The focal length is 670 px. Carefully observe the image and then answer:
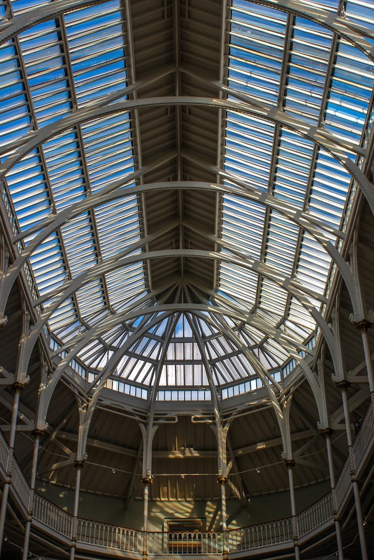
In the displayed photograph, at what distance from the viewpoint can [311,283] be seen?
32243 mm

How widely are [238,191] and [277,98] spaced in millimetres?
3909

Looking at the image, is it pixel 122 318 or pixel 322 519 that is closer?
pixel 322 519

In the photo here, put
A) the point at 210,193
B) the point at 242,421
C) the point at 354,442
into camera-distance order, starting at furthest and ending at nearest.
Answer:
the point at 242,421 > the point at 210,193 > the point at 354,442

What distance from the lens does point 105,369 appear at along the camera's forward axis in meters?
36.2

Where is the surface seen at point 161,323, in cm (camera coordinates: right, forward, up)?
(-156, 4141, -266)

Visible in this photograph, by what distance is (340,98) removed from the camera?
74.7ft

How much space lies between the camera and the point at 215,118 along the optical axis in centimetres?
2699

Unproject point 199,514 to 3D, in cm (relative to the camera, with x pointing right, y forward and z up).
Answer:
(75, 3958, -1391)

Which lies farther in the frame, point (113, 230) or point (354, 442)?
point (113, 230)

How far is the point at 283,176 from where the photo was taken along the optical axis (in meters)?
27.9

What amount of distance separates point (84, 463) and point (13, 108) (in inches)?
794

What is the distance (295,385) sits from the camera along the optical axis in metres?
34.6

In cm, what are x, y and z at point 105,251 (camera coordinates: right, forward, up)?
(-407, 3366, 143)

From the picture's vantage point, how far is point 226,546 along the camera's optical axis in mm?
34434

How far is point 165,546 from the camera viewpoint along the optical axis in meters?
37.6

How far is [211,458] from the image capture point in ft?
135

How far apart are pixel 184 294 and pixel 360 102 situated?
63.2 feet

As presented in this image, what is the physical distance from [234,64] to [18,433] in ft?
68.3

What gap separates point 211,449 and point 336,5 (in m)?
27.7

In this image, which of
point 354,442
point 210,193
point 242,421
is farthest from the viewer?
point 242,421

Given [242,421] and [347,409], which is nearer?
[347,409]

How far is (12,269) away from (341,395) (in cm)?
1762
